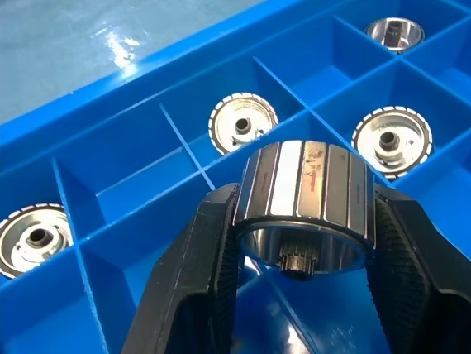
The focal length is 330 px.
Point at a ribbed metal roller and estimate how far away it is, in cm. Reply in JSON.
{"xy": [303, 217], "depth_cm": 7.0}
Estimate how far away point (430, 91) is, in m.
0.161
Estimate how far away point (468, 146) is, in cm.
15.2
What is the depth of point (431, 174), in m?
0.148
